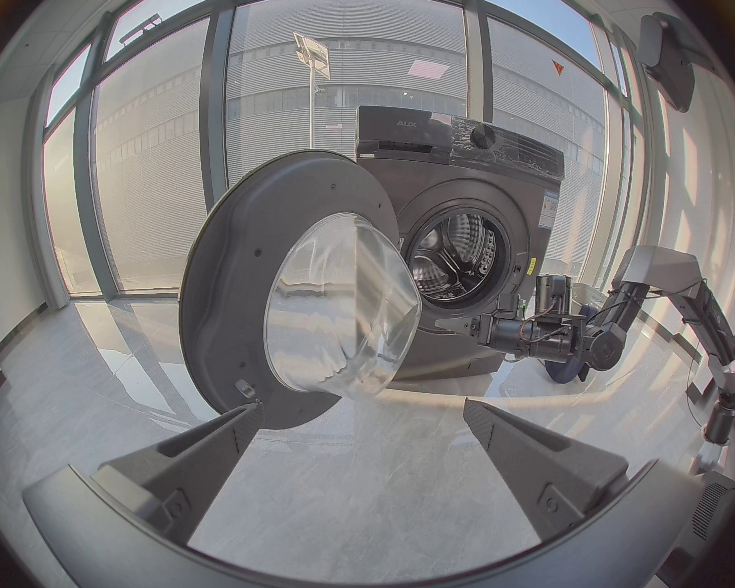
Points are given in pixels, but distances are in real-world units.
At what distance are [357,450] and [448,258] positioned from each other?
0.751 metres

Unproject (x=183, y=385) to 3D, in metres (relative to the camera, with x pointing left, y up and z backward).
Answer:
(0.735, -0.367, -0.640)

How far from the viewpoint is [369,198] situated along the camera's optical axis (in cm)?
32.7

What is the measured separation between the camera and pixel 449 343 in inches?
26.79

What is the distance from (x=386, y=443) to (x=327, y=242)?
1.950ft

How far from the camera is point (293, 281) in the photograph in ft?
0.769

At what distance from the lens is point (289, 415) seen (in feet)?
0.930

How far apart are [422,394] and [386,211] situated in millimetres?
635

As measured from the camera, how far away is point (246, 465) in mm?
442

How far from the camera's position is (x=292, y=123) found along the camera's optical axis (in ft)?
3.068

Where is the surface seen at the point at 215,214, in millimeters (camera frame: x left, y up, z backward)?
(145, 78, -170)

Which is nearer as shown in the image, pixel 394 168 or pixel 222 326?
pixel 222 326

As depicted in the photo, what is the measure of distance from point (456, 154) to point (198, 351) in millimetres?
586

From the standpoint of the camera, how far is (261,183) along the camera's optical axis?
0.187 m

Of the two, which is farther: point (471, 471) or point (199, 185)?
point (199, 185)

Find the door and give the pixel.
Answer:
(294, 296)

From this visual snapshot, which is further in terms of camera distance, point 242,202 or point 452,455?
point 452,455

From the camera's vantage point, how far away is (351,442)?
54.8cm
